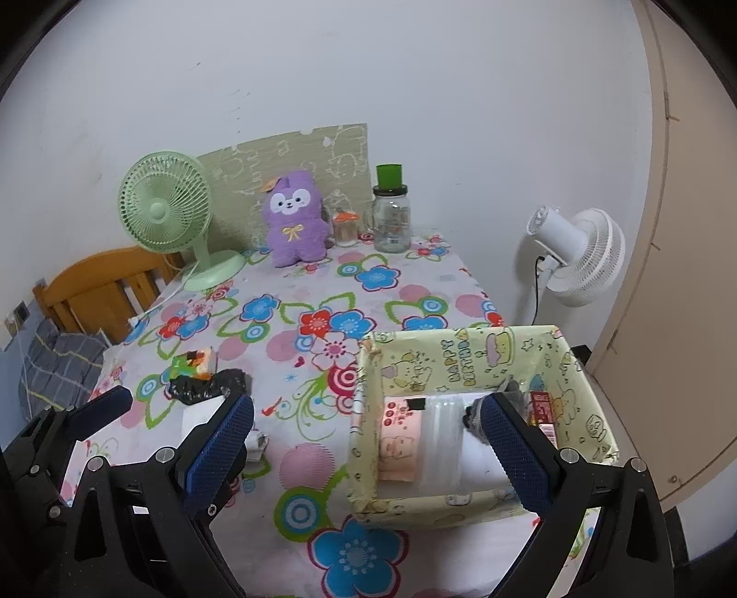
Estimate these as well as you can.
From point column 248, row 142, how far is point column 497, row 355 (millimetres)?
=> 674 mm
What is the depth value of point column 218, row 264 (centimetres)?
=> 60 cm
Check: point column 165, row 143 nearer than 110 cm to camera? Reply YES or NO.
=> YES
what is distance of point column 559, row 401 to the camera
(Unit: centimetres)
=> 21 cm
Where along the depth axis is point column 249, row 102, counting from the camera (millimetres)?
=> 482 mm
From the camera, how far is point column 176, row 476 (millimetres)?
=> 58 mm
